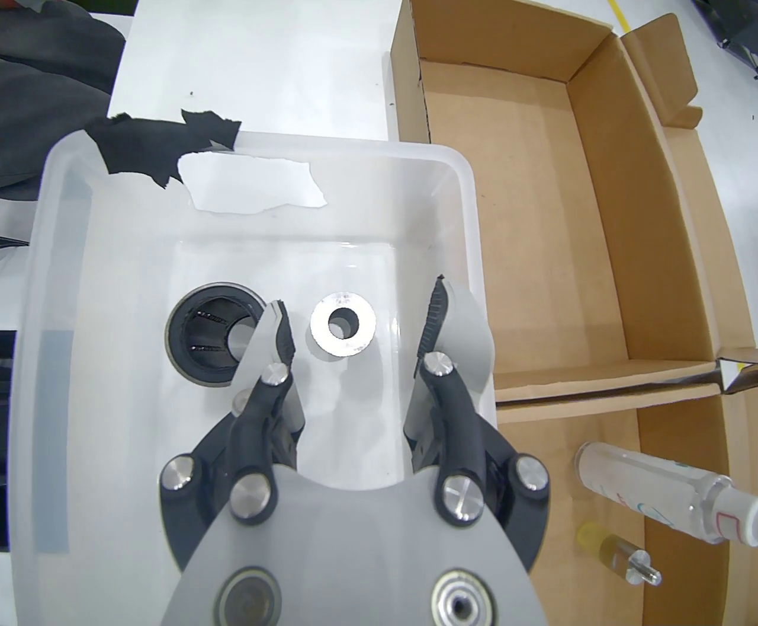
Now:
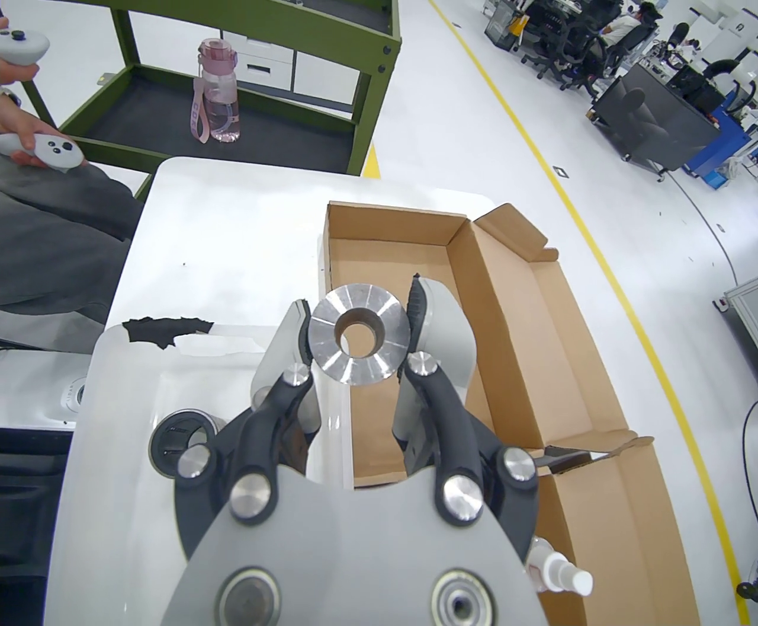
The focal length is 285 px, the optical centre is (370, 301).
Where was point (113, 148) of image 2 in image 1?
out of view
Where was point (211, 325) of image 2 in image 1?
[236, 128]
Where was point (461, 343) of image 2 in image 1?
moved
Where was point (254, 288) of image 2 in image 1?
[295, 128]
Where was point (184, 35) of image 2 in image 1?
out of view
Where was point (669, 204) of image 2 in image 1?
out of view
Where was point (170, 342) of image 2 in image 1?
[174, 173]
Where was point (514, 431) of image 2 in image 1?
[663, 337]
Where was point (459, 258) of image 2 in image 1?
[588, 98]
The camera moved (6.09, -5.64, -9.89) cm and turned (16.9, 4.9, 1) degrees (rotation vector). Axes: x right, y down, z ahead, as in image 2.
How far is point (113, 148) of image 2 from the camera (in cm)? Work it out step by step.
In image 1: out of view, so can't triangulate
Depth: about 56.6 cm
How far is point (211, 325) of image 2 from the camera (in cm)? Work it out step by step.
In image 1: (236, 128)
Lens distortion: small
With the camera's turn undone = (236, 128) rotated by (-16.9, -4.9, -1) degrees = (221, 226)
Parallax in y = 226 - 325 = -99 px
Pixels from centre = 226 - 301 = -75 px
Depth = (focal length * move down - pixels from centre * move ahead) / parallax = (285 * (-5.64) - (-75) * (-9.89)) / (-99) = (-1607.4 - 741.75) / (-99) = -2349.15 / (-99) = 23.7 cm
